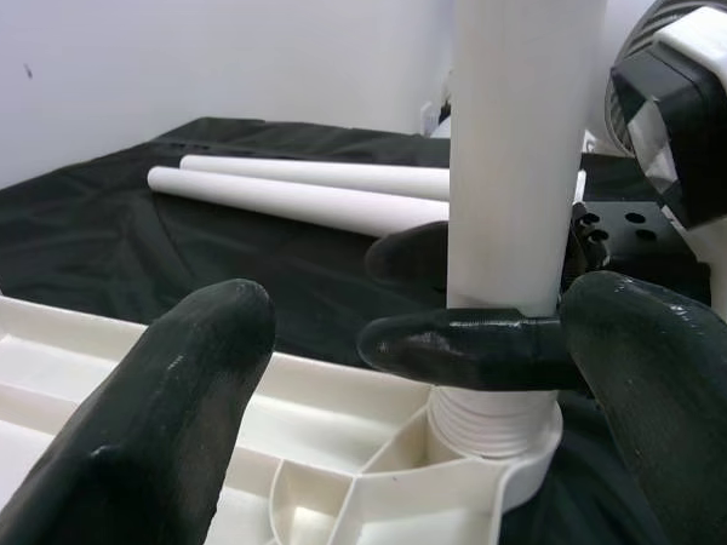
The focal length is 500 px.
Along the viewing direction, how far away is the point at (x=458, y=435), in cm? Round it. 19 centimetres
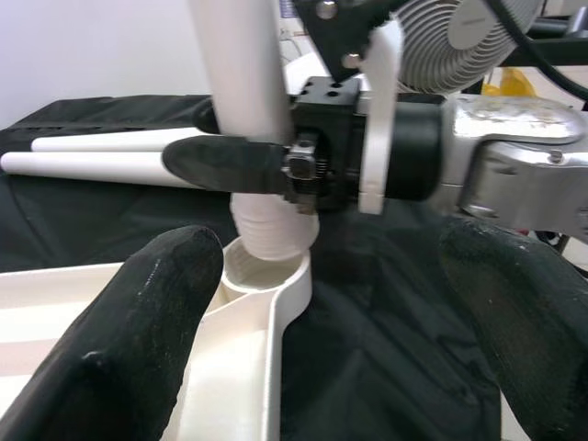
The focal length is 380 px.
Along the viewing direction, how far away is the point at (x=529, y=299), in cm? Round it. 7 centimetres
